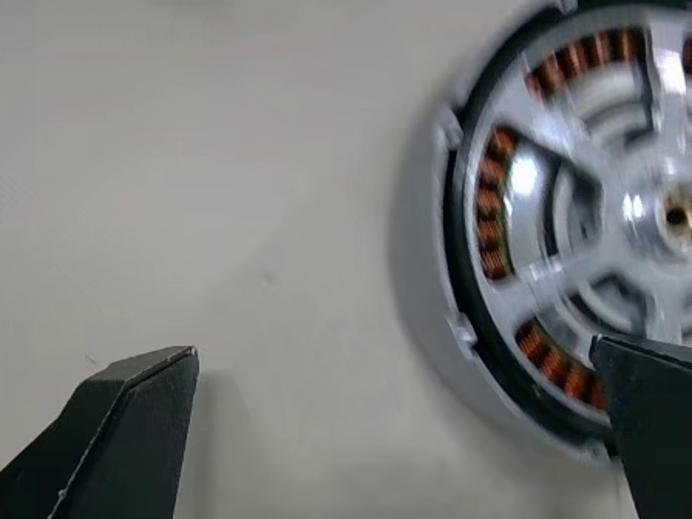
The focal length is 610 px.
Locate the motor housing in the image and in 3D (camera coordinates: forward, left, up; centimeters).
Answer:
(580, 218), at (12.2, -4.6, 0.8)

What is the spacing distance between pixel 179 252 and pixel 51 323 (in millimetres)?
28

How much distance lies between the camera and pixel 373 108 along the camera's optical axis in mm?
134

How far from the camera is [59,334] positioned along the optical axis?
115 millimetres

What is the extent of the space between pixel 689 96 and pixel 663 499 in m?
0.084

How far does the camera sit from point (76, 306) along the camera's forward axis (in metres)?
0.117

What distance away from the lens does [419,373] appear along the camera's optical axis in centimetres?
12.9

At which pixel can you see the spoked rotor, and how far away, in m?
(678, 209), 0.121 m

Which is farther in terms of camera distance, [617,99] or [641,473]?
[617,99]

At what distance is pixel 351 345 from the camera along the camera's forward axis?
12.8 cm

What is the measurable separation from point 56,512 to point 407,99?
10.6 centimetres

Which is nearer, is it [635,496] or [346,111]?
[635,496]

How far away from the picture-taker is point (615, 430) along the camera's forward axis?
97mm

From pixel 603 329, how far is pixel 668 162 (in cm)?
3.5

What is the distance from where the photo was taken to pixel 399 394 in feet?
0.420

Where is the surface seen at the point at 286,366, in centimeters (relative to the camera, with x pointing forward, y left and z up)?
(12.4, 1.2, -2.2)

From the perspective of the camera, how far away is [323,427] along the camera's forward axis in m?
0.124

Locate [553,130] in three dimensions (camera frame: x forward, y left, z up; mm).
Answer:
(121, -40, 25)
